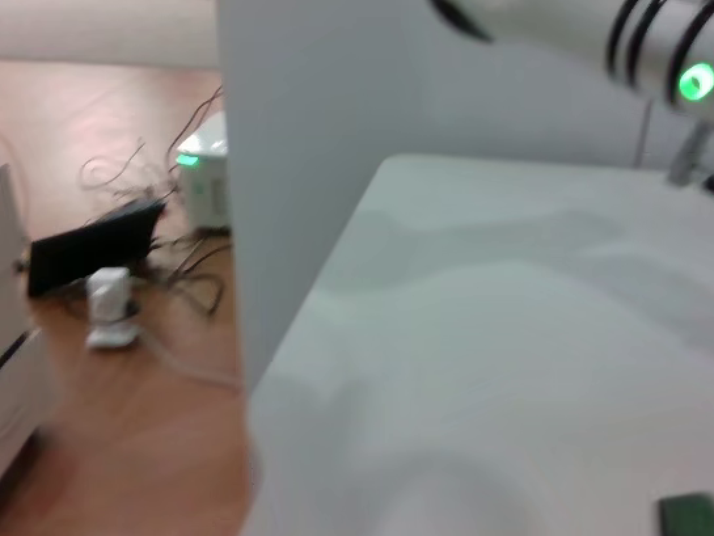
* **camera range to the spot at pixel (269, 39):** 0.70 m
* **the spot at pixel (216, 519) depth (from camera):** 1.25 m
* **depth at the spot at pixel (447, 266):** 0.52 m
